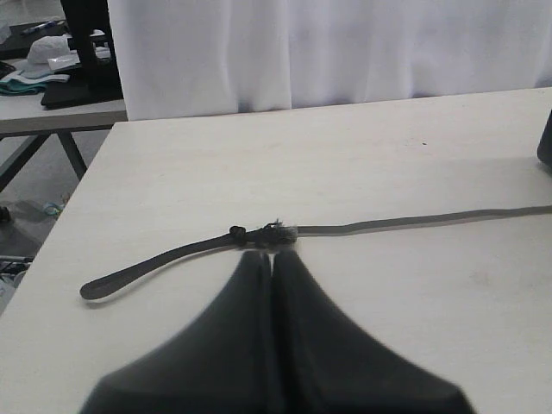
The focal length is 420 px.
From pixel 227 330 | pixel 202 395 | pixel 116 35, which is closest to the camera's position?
pixel 202 395

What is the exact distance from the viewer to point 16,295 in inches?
14.16

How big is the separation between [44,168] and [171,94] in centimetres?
134.3

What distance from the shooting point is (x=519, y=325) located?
12.19 inches

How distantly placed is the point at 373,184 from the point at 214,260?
20.0 centimetres

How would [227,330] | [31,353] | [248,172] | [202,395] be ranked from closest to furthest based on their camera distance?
[202,395] < [227,330] < [31,353] < [248,172]

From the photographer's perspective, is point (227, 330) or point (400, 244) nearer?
point (227, 330)

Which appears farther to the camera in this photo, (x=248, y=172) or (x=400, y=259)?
(x=248, y=172)

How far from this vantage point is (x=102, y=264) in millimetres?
386

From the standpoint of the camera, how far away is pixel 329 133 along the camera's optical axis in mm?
588

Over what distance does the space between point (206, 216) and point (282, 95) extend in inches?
11.20

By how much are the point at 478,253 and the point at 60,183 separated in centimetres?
159.7

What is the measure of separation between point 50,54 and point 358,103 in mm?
610

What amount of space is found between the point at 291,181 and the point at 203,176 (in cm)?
10.6

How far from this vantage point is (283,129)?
606mm

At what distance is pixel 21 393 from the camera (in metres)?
0.284

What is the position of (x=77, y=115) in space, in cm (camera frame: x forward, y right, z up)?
(67.1, -30.9, 11.4)

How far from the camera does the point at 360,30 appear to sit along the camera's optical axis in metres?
0.614

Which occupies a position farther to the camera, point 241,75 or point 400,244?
point 241,75

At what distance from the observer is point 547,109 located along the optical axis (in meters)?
0.614

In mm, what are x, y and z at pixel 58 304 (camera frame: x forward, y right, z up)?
(349, -176, -95)

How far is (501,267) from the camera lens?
35.9cm

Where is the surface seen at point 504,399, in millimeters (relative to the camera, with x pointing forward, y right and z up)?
(265, 142, -131)
